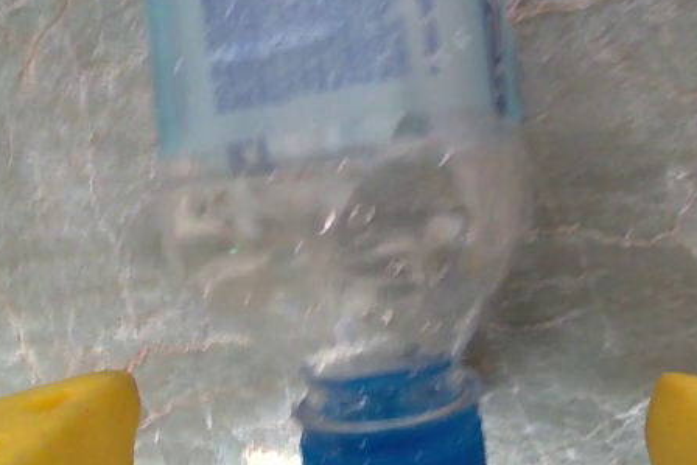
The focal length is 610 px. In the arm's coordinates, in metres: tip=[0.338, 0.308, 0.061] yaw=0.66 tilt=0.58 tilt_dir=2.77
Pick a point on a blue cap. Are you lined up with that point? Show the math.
Blue cap: pixel (394, 459)
Where the gripper would land: (401, 396)
Offset right in the picture ≈ -0.001 m
Offset up in the picture ≈ -0.009 m
Picture right, in the arm's axes = (cos(yaw), sin(yaw)) = (cos(0.66), sin(0.66)) = (0.790, 0.613)
Picture up, in the arm's axes = (-sin(yaw), cos(yaw)) = (-0.613, 0.790)
Move = offset right * picture right + offset up * picture up = -0.001 * (0.790, 0.613) + (-0.009) * (-0.613, 0.790) = (0.005, -0.008) m
Goal = tip + move = (0.338, 0.308) + (0.005, -0.008) = (0.343, 0.300) m
Distance to move = sqrt(0.005^2 + (-0.008)^2) = 0.009 m
Lined up (within 0.02 m)? 0.009 < 0.02, so yes
